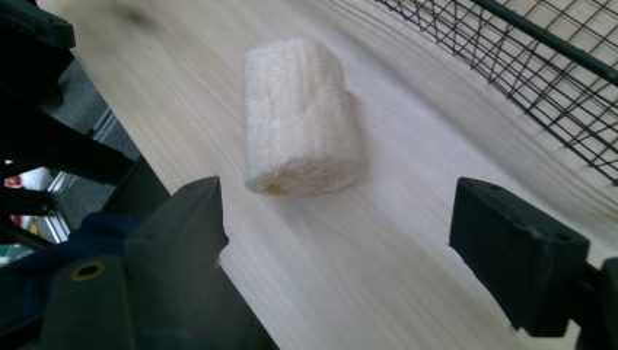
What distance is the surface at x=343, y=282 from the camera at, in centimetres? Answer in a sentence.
The estimated depth of the surface at x=343, y=282 from the camera is 19.5 centimeters.
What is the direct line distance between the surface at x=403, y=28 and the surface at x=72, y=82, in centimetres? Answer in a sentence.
The segment joining the surface at x=403, y=28 and the surface at x=72, y=82 has a length of 153.7 centimeters.
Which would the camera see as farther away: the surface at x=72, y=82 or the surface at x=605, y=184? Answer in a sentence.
Depth comparison of the surface at x=72, y=82 and the surface at x=605, y=184: the farther is the surface at x=72, y=82.
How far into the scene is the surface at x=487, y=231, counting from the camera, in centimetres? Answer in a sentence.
Measured from the camera, the surface at x=487, y=231 is 8.0 centimeters away.
